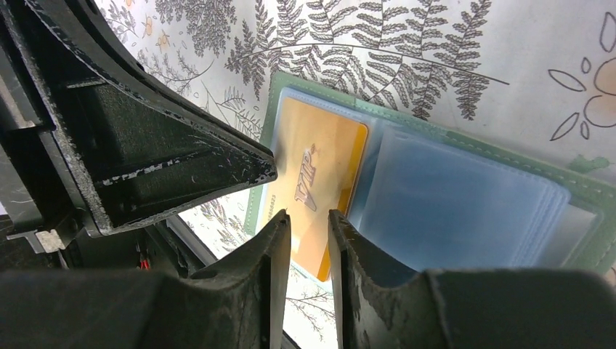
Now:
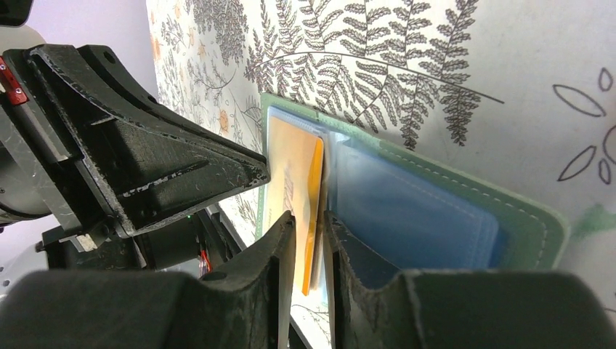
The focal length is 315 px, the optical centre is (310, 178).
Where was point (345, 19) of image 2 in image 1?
[359, 15]
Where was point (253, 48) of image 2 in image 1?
[241, 39]
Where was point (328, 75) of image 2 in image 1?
[336, 64]
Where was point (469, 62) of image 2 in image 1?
[480, 53]
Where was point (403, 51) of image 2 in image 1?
[419, 44]
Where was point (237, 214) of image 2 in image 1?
[198, 213]
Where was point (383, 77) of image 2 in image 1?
[397, 66]
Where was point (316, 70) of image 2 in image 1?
[321, 60]
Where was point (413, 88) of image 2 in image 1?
[427, 74]
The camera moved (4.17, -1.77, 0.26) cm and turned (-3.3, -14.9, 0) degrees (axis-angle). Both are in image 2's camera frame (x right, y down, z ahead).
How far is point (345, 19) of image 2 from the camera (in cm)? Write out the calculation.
Same point in image 1: (359, 15)
Lens distortion: small
With the camera's turn undone = (359, 15) rotated by (3.3, 14.9, 0) degrees = (452, -23)
Disparity in x = 452 − 345 = 107 px
Pixels from centre = 452 − 310 = 142 px
Depth = (focal length × move right − pixels from centre × move ahead) / disparity = (315 × 4.17 − 142 × 0.26) / 107 = (1313.55 − 36.92) / 107 = 1276.63 / 107 = 11.9 cm
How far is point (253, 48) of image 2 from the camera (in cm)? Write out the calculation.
Same point in image 1: (241, 39)
Lens distortion: small
With the camera's turn undone = (241, 39) rotated by (3.3, 14.9, 0) degrees = (323, 20)
Disparity in x = 323 − 253 = 70 px
Pixels from centre = 323 − 310 = 13 px
Depth = (focal length × move right − pixels from centre × move ahead) / disparity = (315 × 4.17 − 13 × 0.26) / 70 = (1313.55 − 3.38) / 70 = 1310.17 / 70 = 18.7 cm
